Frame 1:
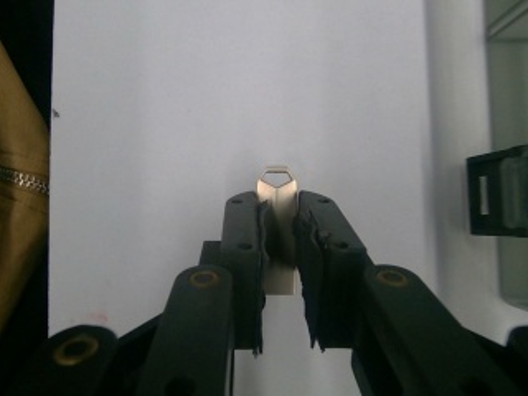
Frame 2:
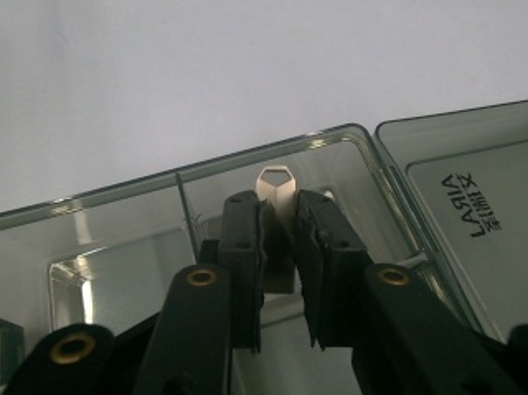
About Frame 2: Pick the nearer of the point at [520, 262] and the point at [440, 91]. point at [520, 262]
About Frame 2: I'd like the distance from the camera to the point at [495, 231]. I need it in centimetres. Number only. 14.0
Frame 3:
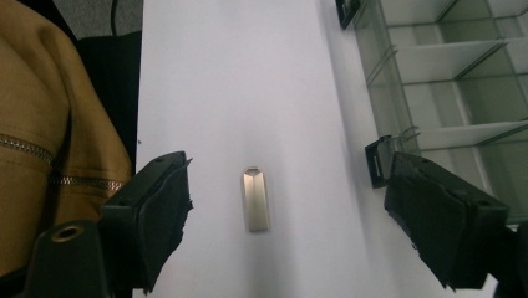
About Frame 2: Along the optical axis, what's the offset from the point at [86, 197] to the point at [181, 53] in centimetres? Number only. 8.1
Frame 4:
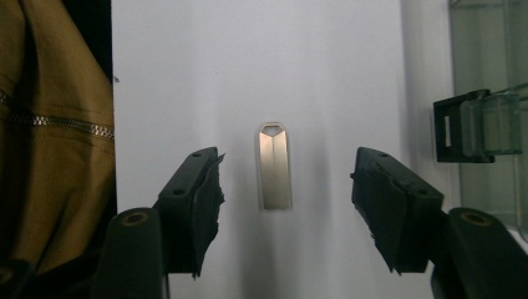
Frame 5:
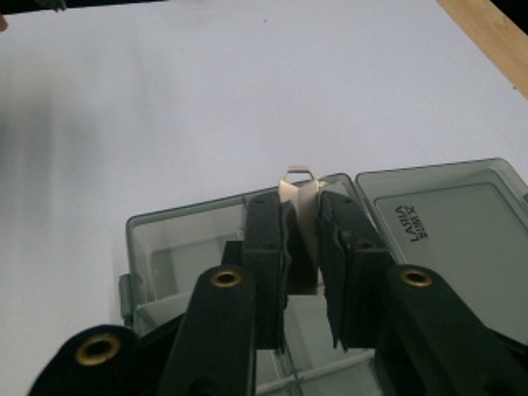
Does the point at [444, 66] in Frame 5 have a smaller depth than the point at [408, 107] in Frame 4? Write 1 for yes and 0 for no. 0
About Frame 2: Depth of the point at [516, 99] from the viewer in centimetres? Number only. 18.7
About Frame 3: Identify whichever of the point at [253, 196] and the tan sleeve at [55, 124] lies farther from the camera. tan sleeve at [55, 124]
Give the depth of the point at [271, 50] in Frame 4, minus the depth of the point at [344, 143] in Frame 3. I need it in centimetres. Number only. -5.1
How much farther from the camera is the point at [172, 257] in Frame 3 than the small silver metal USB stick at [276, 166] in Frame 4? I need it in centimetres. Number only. 3.4
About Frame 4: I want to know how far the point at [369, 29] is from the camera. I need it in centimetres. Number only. 12.5
